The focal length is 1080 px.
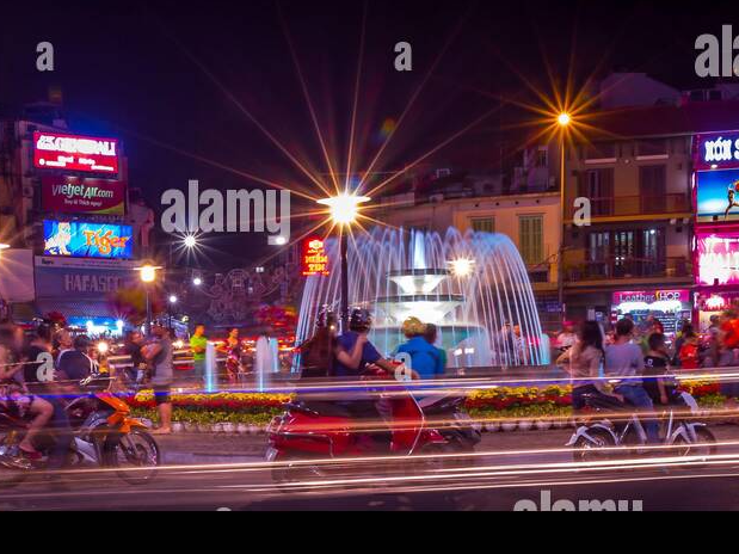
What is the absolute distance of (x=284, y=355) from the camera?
27363 mm

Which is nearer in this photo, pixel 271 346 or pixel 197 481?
pixel 197 481

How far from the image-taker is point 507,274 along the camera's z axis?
4245cm

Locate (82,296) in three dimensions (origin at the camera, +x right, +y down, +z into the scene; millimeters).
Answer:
(-15135, 1054, 55869)

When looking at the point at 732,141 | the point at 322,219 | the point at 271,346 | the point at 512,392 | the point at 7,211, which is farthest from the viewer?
the point at 322,219

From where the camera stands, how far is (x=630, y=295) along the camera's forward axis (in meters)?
50.4

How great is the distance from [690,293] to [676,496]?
136 ft

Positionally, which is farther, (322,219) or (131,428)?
(322,219)

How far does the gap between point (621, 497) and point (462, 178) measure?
50415 millimetres

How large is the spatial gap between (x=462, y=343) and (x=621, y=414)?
1490cm

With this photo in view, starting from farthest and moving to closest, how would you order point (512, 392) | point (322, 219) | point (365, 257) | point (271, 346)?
1. point (322, 219)
2. point (365, 257)
3. point (271, 346)
4. point (512, 392)

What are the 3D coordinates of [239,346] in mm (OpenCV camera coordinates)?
(-3291, 1769, 27162)

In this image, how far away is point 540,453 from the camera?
529 inches

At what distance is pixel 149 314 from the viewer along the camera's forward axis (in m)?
44.7

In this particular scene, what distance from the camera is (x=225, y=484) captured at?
11112 millimetres

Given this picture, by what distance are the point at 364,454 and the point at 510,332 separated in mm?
23789

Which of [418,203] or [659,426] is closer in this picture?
[659,426]

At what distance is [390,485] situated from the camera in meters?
10.6

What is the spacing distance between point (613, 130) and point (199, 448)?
39676 millimetres

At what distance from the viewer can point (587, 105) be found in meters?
54.7

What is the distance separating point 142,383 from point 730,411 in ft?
26.3

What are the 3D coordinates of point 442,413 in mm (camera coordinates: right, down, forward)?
(732, 1407, 11334)
